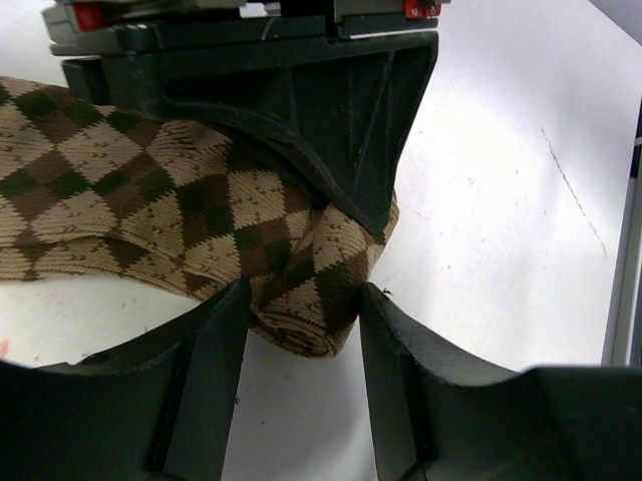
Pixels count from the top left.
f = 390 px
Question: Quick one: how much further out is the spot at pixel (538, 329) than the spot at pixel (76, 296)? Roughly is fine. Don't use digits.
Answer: Seven centimetres

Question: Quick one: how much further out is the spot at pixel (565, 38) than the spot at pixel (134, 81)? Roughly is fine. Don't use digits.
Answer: Twenty-seven centimetres

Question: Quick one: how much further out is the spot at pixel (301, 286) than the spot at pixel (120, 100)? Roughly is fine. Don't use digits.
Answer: Six centimetres

